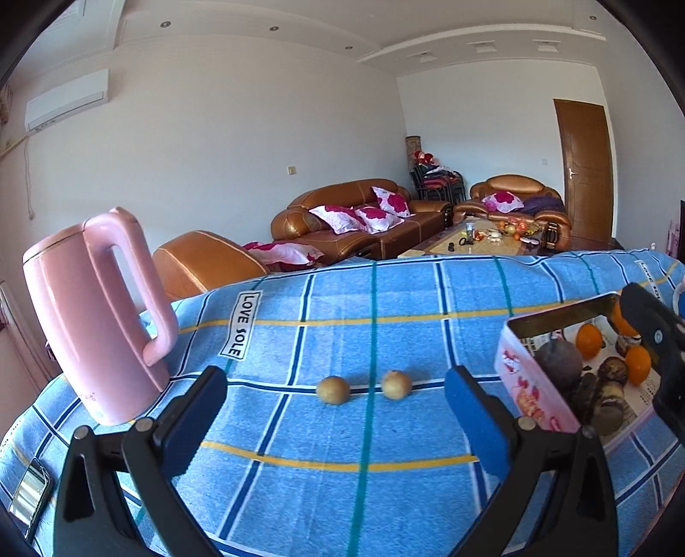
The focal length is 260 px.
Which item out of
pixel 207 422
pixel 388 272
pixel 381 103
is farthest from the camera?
pixel 381 103

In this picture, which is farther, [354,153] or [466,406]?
[354,153]

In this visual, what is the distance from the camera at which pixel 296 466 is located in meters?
0.16

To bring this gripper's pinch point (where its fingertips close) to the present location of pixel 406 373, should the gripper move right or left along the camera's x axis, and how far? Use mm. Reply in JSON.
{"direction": "right", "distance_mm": 60}

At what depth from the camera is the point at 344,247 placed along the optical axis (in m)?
1.89

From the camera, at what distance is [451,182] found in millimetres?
3284

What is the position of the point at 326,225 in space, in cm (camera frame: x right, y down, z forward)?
(-7.4, -59.9, 227.2)

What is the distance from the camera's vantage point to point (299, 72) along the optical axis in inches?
86.51

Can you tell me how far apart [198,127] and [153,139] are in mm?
421

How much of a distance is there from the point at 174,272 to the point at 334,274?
3.269 feet

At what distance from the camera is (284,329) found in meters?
0.29

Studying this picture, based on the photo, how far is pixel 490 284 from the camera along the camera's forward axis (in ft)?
0.86

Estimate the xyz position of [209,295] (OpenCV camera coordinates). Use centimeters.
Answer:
(-18.0, 0.3, 34.9)

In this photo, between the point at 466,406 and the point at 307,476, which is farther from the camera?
the point at 307,476

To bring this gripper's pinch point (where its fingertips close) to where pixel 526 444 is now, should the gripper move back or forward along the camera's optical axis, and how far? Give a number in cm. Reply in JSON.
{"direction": "back", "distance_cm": 8.0}

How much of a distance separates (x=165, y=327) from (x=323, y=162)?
2.92 meters

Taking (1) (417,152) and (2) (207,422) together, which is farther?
(1) (417,152)

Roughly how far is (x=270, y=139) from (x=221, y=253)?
5.999 feet

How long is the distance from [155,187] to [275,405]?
214.5 cm

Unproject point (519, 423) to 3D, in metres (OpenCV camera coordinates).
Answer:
(0.059, 0.042, 0.061)

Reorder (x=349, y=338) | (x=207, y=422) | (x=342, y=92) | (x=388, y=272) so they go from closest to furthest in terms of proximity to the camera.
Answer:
(x=207, y=422) → (x=349, y=338) → (x=388, y=272) → (x=342, y=92)

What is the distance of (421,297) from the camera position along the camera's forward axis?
0.912ft

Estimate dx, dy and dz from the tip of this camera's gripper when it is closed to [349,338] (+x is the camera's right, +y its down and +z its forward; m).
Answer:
(0.015, 0.012, 0.137)

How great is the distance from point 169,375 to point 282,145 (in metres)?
2.62

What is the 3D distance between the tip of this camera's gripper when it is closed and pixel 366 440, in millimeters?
89

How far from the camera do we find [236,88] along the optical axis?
1.80 m

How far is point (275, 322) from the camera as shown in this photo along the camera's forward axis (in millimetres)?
295
